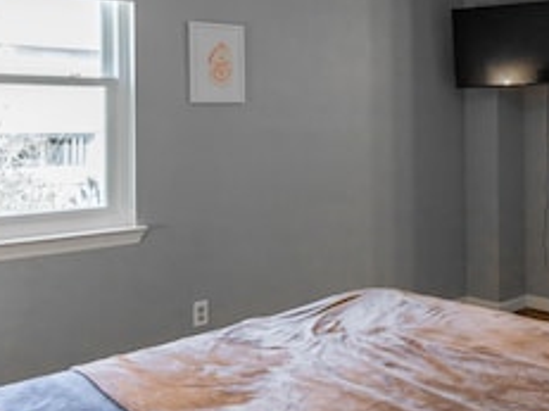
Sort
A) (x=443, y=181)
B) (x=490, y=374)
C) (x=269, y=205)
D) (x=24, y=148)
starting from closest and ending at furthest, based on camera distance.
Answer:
(x=490, y=374) → (x=24, y=148) → (x=269, y=205) → (x=443, y=181)

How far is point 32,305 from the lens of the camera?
316 cm

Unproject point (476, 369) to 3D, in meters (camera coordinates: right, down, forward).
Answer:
(0.56, 0.45, 1.91)

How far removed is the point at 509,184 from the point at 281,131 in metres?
1.69

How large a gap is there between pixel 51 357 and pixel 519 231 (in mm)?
2921

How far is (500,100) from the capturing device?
4.41 meters

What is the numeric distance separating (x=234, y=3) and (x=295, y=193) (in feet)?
3.42

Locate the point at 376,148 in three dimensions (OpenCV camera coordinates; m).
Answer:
(0.62, -0.34, 4.16)

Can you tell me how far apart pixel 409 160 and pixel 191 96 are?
1507mm

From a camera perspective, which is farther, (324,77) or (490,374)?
(324,77)

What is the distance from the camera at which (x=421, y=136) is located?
4.35m

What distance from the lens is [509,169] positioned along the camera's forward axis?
4480 mm

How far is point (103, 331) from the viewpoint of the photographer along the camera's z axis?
3.33 metres

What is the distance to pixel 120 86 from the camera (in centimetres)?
333

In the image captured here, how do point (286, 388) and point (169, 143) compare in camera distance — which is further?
point (169, 143)

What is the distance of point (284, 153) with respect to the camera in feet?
12.5

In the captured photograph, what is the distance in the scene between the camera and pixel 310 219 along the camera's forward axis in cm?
392

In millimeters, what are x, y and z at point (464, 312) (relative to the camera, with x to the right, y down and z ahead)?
(665, 371, 2397)

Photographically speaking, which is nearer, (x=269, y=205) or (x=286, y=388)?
(x=286, y=388)

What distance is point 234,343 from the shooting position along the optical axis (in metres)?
2.28

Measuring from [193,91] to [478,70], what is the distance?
1867 mm

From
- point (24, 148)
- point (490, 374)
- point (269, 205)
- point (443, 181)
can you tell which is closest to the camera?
point (490, 374)

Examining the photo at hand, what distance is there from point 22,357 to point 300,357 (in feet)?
4.90
